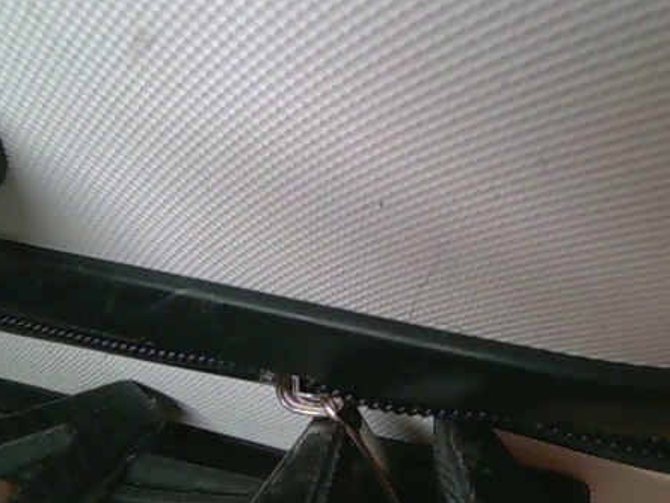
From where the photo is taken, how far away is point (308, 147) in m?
0.064

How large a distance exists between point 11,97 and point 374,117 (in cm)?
4.4

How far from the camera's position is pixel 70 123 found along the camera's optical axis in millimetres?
72

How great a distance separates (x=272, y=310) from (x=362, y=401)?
19 mm

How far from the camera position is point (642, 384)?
74 millimetres

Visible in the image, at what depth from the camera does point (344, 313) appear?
0.269 feet

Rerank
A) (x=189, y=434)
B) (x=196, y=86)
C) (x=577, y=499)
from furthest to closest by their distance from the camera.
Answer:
(x=189, y=434), (x=577, y=499), (x=196, y=86)

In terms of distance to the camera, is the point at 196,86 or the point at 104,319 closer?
the point at 196,86

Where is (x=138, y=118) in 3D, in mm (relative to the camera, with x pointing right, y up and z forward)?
(-22, 15, 68)

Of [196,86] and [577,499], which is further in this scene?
[577,499]

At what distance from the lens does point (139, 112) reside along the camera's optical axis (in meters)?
0.068

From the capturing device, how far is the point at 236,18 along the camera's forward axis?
5.6 cm

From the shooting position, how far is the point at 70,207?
0.083m

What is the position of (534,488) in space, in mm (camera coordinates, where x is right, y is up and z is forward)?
(22, -26, 63)

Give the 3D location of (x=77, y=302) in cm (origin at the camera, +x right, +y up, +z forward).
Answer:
(-3.9, -0.8, 9.4)

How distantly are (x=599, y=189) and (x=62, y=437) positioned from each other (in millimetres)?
115

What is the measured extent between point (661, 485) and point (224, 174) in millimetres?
87

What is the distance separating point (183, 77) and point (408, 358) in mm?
45

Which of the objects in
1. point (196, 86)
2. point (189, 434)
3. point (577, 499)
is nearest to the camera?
point (196, 86)

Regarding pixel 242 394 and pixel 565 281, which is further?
pixel 242 394

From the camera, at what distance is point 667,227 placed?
0.193 feet

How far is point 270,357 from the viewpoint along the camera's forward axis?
88 millimetres
